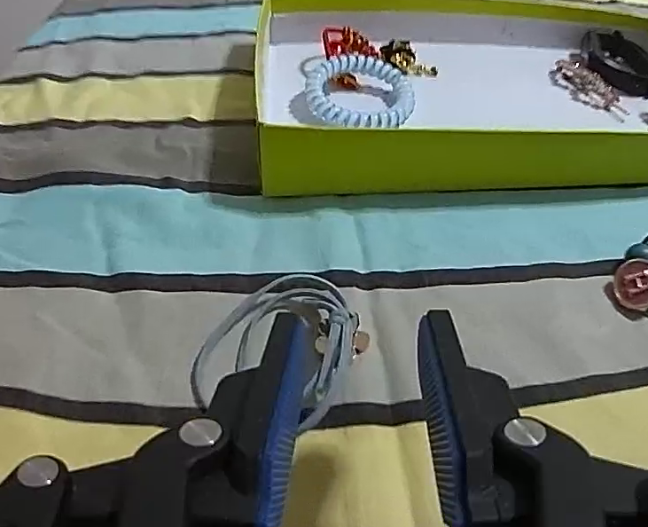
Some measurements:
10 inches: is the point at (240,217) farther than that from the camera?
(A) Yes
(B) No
B
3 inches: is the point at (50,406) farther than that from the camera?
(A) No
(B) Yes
B
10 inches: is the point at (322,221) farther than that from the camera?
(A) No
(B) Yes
A
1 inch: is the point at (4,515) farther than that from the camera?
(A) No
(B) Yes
B
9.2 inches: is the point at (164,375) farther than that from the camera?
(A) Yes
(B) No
B
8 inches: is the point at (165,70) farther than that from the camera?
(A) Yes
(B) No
A
